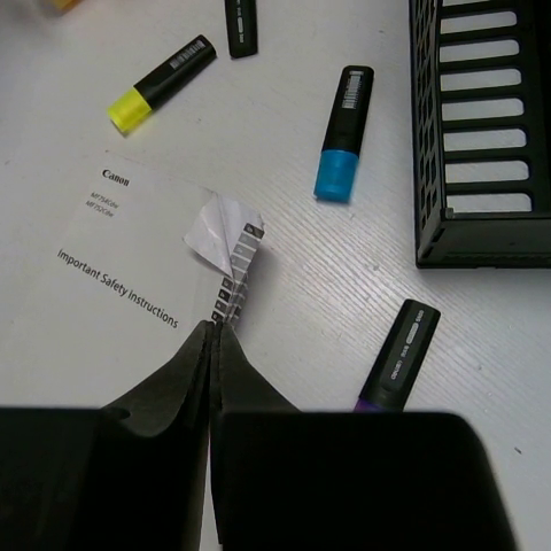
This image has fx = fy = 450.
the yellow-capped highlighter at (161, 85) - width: 26 mm
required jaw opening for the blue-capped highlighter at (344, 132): 25 mm
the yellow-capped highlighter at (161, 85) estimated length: 105 mm
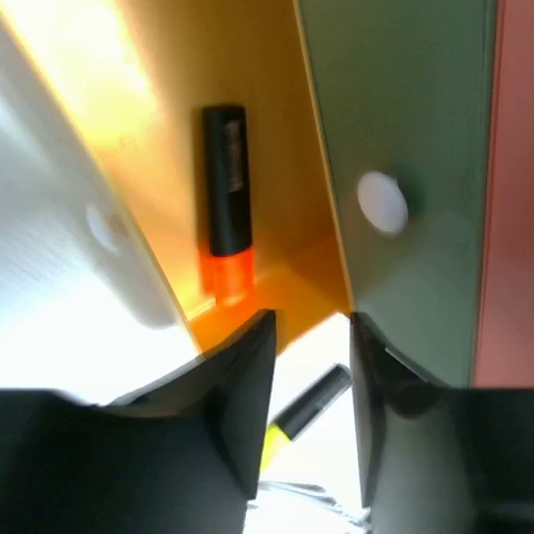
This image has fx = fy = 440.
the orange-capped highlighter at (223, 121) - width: 21 mm
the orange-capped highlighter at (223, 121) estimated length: 104 mm
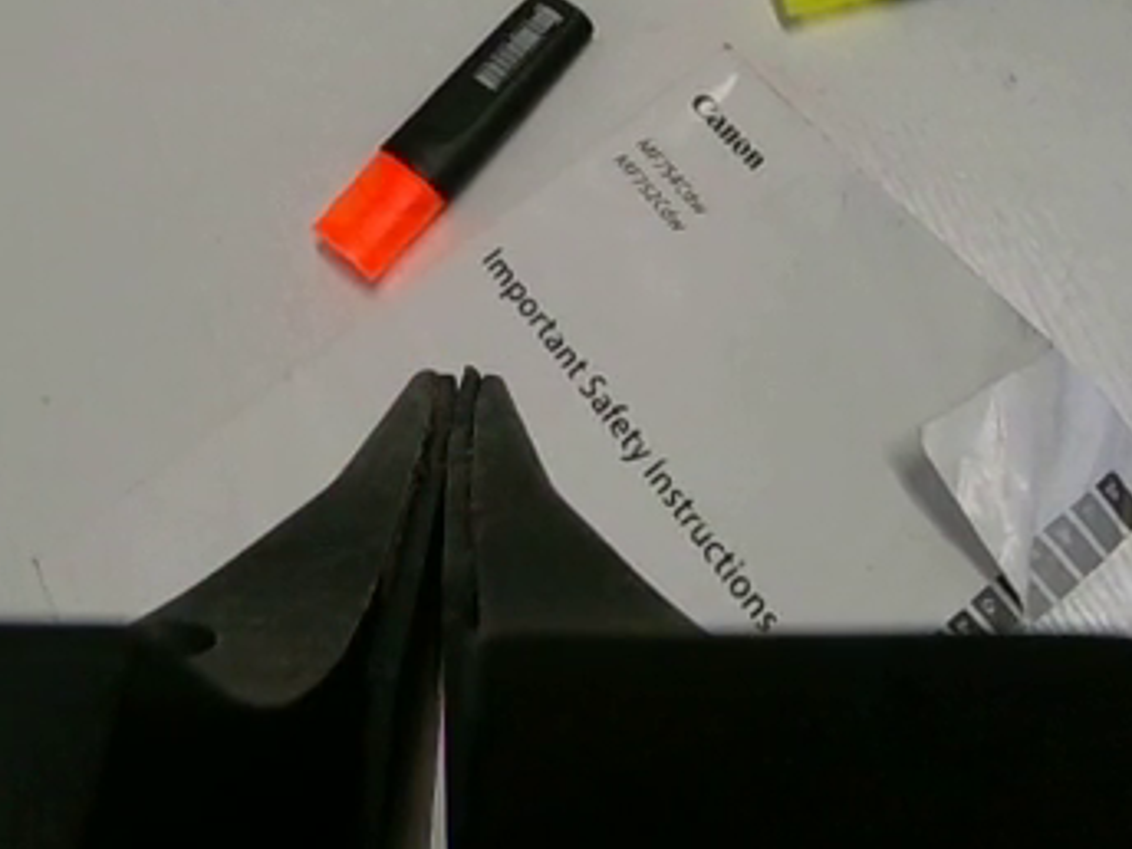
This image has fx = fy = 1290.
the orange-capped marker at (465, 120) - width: 25 mm
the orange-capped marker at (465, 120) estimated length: 104 mm
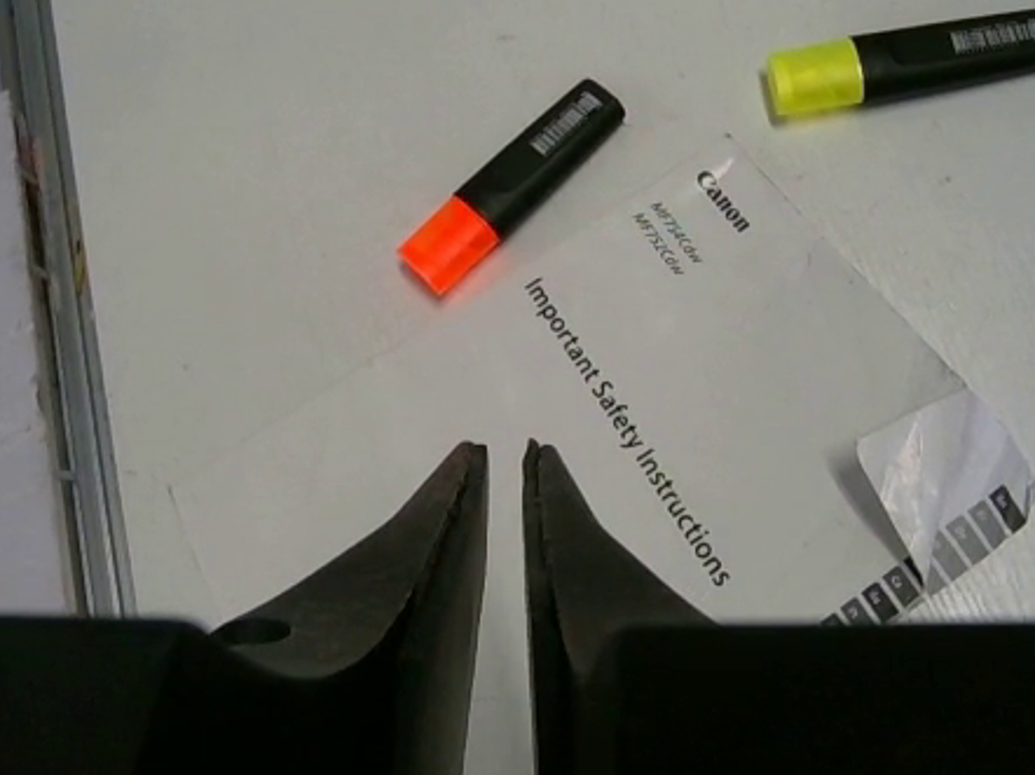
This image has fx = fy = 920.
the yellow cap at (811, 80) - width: 24 mm
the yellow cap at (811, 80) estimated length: 34 mm
